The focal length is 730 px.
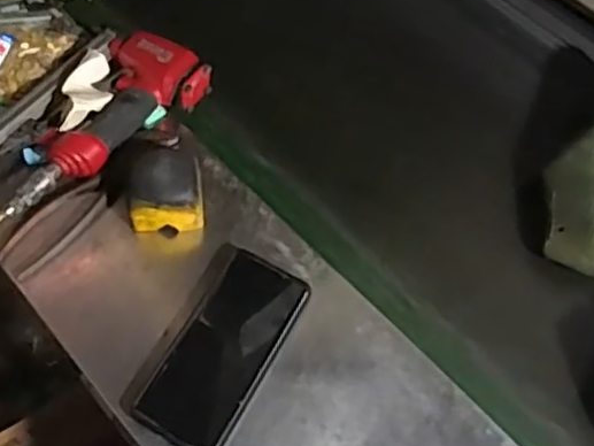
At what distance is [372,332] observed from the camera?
0.632m

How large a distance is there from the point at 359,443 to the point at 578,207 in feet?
1.011

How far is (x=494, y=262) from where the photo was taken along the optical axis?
27.88 inches

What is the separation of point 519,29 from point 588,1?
0.085 m

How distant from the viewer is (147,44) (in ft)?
2.350

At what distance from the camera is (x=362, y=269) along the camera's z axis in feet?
2.280

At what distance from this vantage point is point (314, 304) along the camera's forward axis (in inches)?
24.79

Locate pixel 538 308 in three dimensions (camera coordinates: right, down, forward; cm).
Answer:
(21.9, 7.6, 69.4)

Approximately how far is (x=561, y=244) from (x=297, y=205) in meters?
0.253

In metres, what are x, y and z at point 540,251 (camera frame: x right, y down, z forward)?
(0.232, 0.024, 0.721)

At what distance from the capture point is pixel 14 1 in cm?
76.0

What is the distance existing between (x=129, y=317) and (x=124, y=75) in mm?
253

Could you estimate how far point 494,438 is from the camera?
24.13 inches

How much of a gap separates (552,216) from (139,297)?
0.399 m

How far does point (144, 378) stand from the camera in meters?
0.591

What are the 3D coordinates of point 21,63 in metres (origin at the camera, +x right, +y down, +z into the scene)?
(-0.282, -0.163, 0.716)

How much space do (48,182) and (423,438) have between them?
0.387 m

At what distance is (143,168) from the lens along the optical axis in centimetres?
60.6
